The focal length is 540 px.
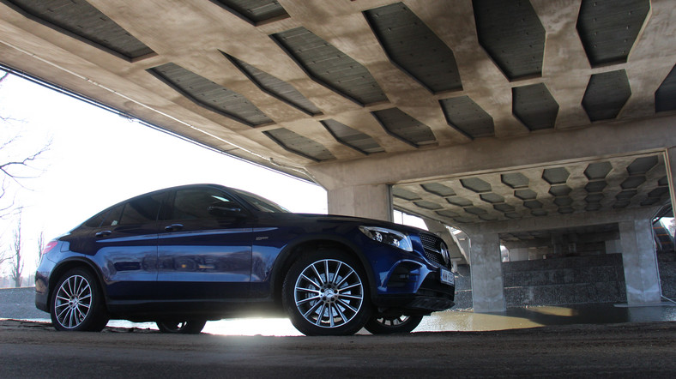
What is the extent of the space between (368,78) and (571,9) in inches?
202

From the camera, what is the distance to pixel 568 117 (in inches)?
669

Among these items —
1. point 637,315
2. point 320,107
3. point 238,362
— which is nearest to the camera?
point 238,362

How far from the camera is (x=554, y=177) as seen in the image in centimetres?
2497

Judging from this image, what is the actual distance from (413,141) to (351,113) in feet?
14.5

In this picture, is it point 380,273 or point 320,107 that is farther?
point 320,107

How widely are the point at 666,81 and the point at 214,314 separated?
46.9 feet

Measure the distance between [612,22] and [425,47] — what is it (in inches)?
147

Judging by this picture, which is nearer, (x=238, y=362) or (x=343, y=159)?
(x=238, y=362)

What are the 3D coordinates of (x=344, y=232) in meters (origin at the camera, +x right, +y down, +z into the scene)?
(0.06, 0.42, 5.31)

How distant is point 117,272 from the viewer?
6.04 meters

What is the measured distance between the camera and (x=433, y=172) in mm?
19812

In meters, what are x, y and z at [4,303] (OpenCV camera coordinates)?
(-21.92, 7.47, 35.72)

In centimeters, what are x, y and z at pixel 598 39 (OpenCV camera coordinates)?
(562, -325, 1172)

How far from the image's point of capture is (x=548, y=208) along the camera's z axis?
35.6 metres

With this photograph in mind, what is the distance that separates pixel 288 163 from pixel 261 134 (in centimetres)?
417

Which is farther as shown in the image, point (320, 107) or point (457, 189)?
point (457, 189)

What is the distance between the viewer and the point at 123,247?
6098 mm

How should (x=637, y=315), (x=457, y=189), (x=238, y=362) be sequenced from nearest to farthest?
1. (x=238, y=362)
2. (x=637, y=315)
3. (x=457, y=189)

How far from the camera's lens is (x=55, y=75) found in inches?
565

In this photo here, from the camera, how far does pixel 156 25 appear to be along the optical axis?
10344 mm

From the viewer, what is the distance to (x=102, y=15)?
33.8ft

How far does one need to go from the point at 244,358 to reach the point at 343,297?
1.85 m
